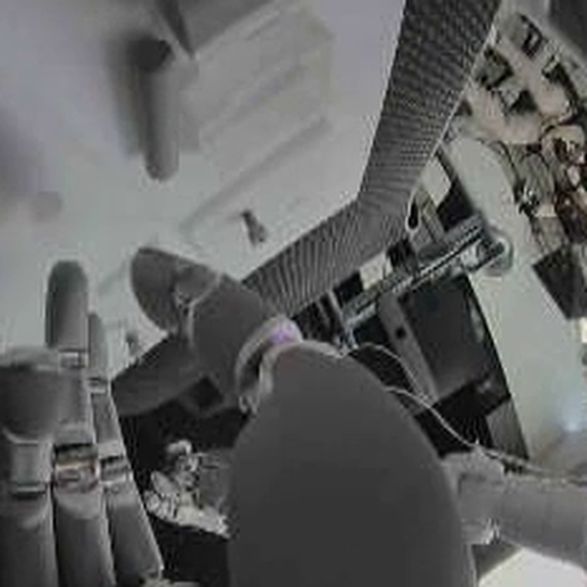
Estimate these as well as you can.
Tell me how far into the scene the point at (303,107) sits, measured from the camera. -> It's 7.7 inches away.
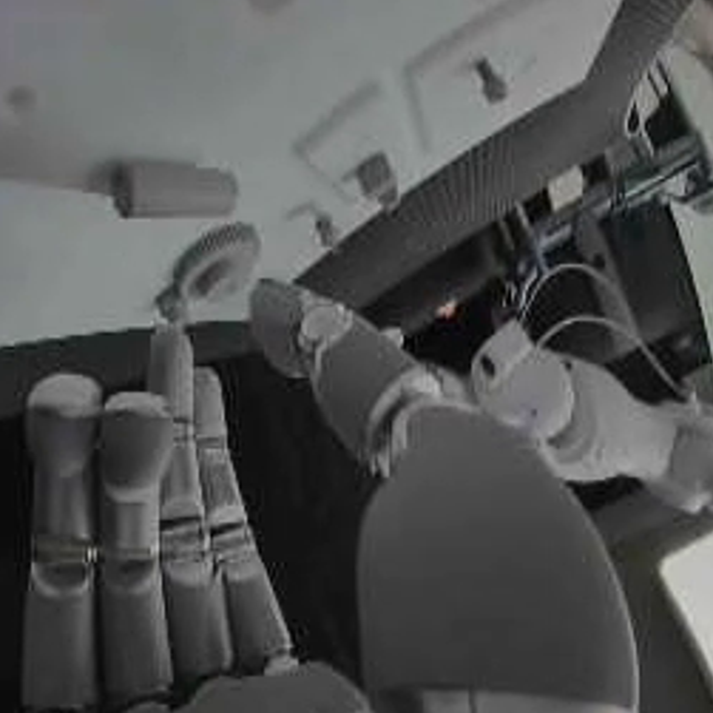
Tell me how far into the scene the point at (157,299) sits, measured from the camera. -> It's 9.4 inches away.
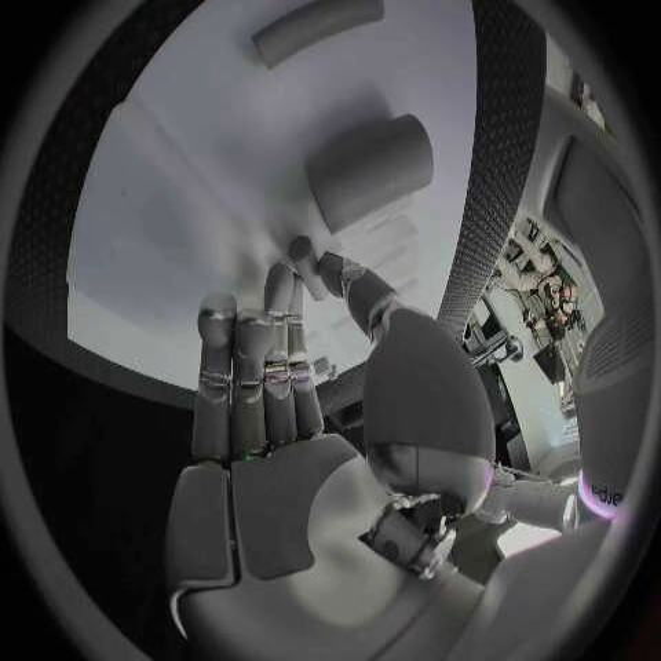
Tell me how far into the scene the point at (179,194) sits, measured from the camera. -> It's 2.8 inches away.
